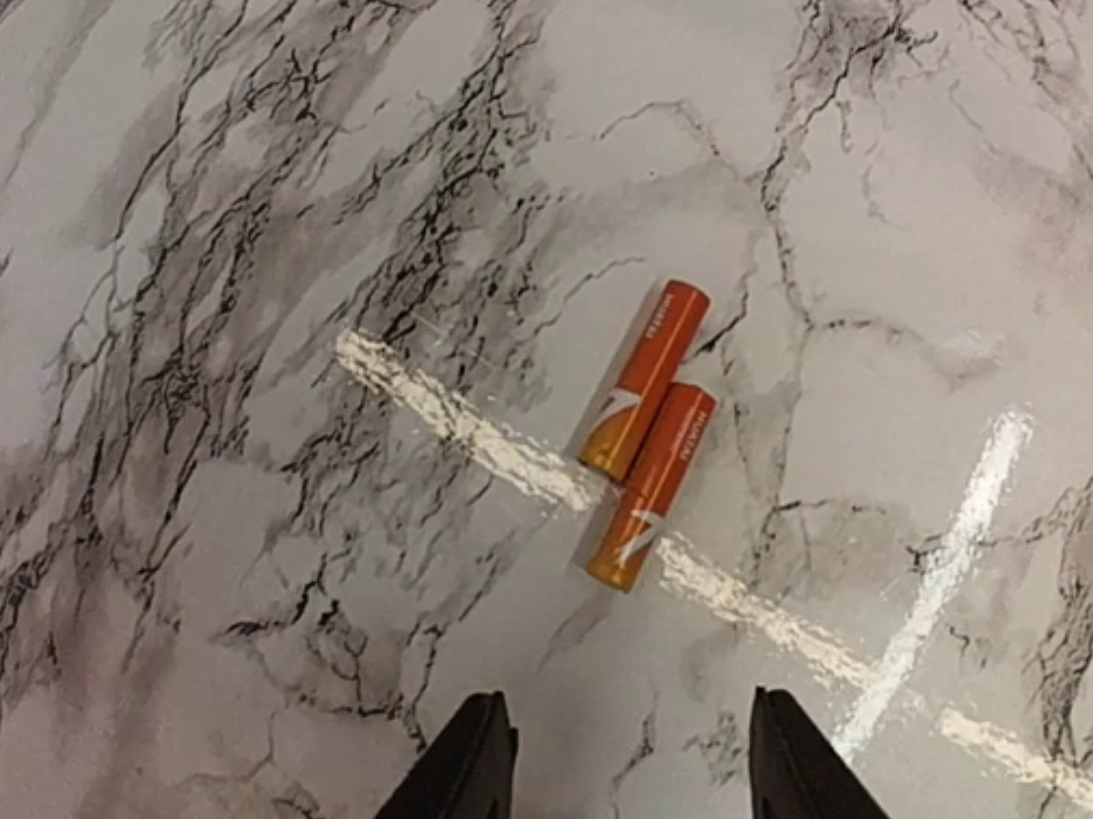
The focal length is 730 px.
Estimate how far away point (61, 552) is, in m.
0.143
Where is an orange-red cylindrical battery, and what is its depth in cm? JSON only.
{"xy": [659, 472], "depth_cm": 14.2}
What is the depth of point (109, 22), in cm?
18.6
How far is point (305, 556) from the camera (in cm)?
14.5
